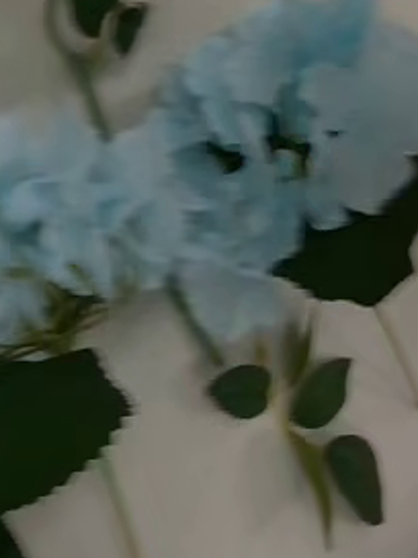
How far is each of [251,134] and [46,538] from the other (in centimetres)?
20.1

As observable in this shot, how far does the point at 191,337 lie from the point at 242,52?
0.487 feet

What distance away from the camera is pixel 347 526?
0.49 meters

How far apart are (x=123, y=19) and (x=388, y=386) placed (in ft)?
0.92

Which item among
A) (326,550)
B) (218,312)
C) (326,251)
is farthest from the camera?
(326,550)

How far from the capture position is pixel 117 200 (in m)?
0.28

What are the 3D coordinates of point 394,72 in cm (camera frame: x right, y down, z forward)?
(7.5, -8.5, 33.3)

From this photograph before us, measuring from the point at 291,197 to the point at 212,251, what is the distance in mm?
39

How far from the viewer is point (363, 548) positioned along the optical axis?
1.632ft

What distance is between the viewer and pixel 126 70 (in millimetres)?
400

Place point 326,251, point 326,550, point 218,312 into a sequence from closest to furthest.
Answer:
1. point 326,251
2. point 218,312
3. point 326,550

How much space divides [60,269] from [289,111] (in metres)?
0.13

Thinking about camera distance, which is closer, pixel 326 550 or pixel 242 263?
pixel 242 263

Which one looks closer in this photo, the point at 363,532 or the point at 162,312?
the point at 162,312

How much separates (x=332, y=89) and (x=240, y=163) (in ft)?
0.20

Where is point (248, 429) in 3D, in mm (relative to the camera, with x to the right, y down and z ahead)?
(20, 79, 444)

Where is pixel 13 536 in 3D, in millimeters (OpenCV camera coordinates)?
(-85, 112, 353)

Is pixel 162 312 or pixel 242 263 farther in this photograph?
pixel 162 312

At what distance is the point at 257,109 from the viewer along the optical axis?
0.35 metres

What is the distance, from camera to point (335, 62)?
0.35 m

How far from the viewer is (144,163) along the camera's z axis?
307 millimetres

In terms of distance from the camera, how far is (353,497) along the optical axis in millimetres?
471

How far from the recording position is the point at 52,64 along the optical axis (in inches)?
14.66
